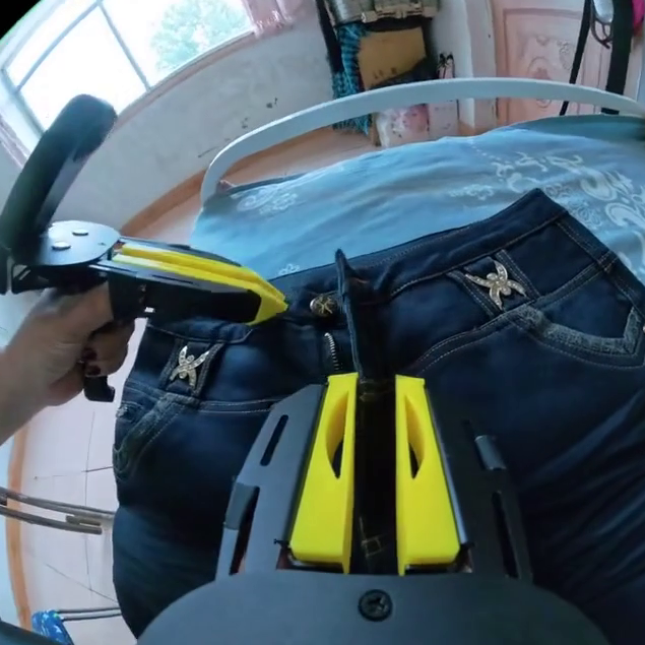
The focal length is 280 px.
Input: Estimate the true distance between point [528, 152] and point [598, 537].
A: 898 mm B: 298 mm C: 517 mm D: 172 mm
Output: C
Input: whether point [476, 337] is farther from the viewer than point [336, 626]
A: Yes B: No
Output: A
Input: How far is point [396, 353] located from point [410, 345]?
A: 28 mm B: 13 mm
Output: B
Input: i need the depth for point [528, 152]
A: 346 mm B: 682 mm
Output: A
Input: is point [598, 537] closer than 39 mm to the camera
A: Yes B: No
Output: B
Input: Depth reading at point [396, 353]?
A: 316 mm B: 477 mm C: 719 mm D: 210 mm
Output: D
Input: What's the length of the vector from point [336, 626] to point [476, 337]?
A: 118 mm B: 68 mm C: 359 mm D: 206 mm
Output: D
